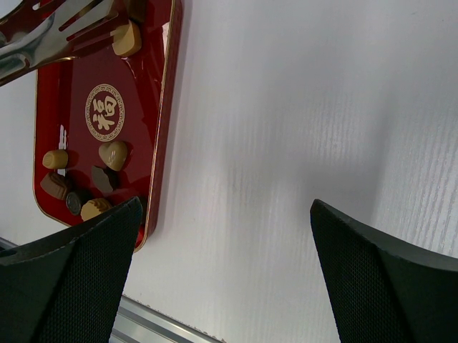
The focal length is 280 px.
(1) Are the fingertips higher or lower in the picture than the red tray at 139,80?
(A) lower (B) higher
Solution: A
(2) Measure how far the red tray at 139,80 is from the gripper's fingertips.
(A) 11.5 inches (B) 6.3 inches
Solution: B
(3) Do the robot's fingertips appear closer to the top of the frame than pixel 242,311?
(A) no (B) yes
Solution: B
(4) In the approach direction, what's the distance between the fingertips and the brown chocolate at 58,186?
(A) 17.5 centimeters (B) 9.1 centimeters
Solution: B
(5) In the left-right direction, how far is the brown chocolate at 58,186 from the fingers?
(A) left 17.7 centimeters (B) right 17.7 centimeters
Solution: A
